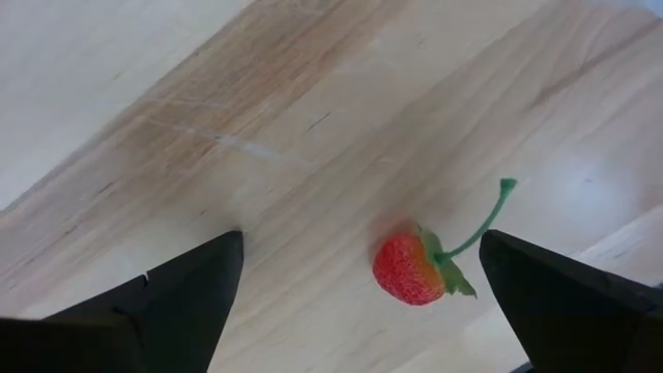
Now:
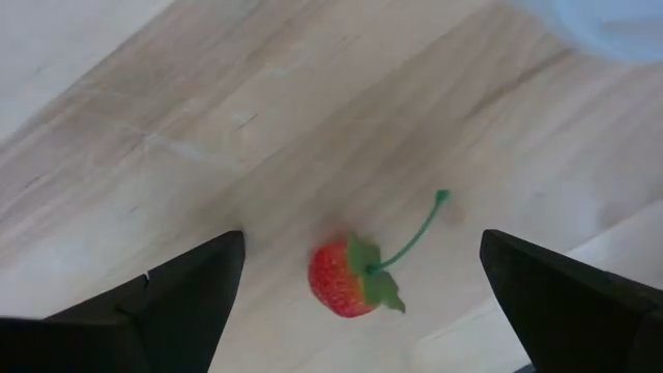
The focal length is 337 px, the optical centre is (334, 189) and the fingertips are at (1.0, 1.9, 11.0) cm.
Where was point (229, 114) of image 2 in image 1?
[302, 113]
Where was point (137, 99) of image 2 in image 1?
[211, 102]
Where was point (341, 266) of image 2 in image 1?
[412, 257]
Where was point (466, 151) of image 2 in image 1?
[524, 142]
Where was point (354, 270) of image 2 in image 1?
[428, 262]
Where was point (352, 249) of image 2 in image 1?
[421, 240]
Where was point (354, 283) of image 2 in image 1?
[428, 272]
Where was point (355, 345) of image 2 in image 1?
[417, 329]
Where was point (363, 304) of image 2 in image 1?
[435, 291]
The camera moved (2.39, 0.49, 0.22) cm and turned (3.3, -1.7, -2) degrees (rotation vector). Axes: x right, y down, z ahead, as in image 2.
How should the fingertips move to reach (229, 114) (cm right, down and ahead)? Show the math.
In image 1: (302, 113)
Lens distortion: small
With the camera's turn undone = (302, 113) rotated by (-3.3, 1.7, 2) degrees = (315, 132)
Disparity in x = 315 − 229 = 86 px
Pixels from centre = 315 − 334 = -19 px
Depth = (focal length × move right − pixels from centre × move ahead) ÷ disparity = (337 × 2.39 − (-19) × 0.22) ÷ 86 = (805.43 − (-4.18)) ÷ 86 = 809.61 ÷ 86 = 9.4 cm
Right of the camera = (x − centre x) × depth ÷ focal length = (229 − 334) × 9.4 ÷ 337 = -2.9 cm
Down from the camera = (y − centre y) × depth ÷ focal length = (114 − 189) × 9.4 ÷ 337 = -2.1 cm
Offset = (right, down, depth) − fingertips = (-2.9, -2.1, 9.4) − (1.0, 1.9, 11.0) = (-3.9, -4.0, -1.6) cm
Between the fingers? no
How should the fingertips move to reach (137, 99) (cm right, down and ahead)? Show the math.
In image 1: (211, 102)
Lens distortion: small
With the camera's turn undone = (211, 102) rotated by (-3.3, 1.7, 2) degrees = (226, 119)
Disparity in x = 226 − 137 = 89 px
Pixels from centre = 226 − 334 = -108 px
Depth = (focal length × move right − pixels from centre × move ahead) ÷ disparity = (337 × 2.39 − (-108) × 0.22) ÷ 89 = (805.43 − (-23.76)) ÷ 89 = 829.19 ÷ 89 = 9.3 cm
Right of the camera = (x − centre x) × depth ÷ focal length = (137 − 334) × 9.3 ÷ 337 = -5.4 cm
Down from the camera = (y − centre y) × depth ÷ focal length = (99 − 189) × 9.3 ÷ 337 = -2.5 cm
Offset = (right, down, depth) − fingertips = (-5.4, -2.5, 9.3) − (1.0, 1.9, 11.0) = (-6.4, -4.4, -1.7) cm
Between the fingers? no
